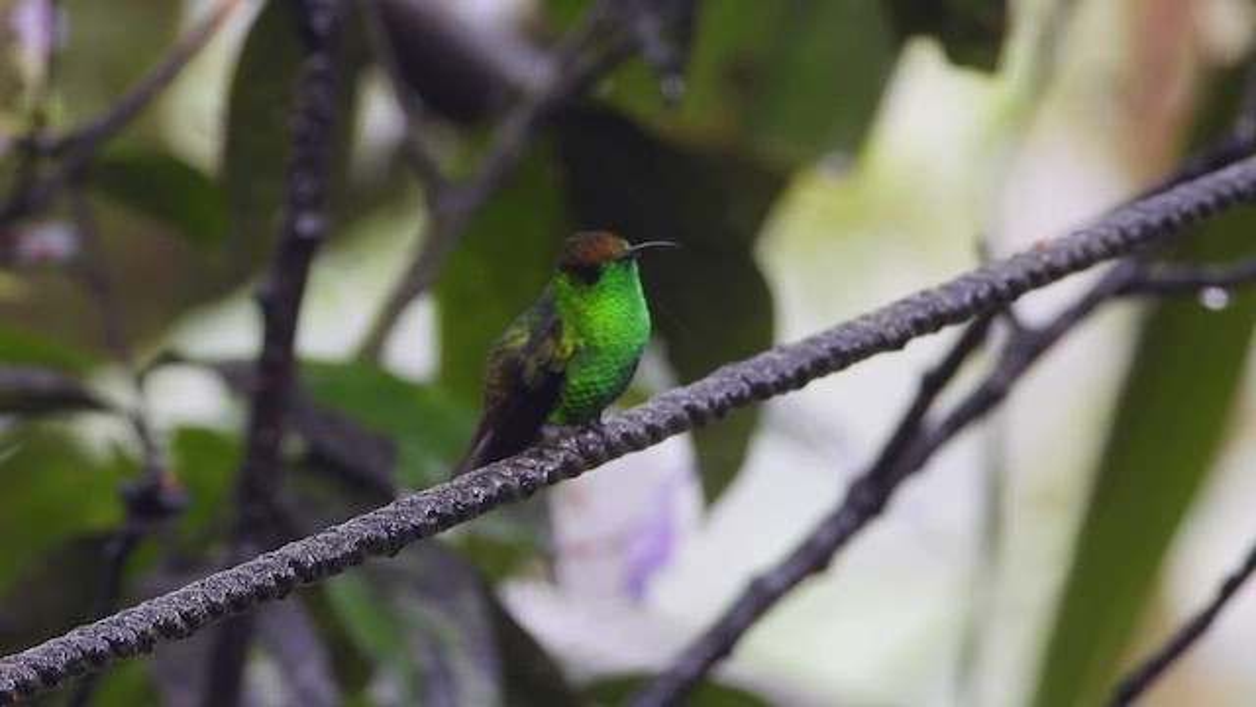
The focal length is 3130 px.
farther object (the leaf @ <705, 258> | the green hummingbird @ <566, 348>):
the leaf
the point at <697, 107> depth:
105.6 centimeters
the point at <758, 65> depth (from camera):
106.0 centimeters
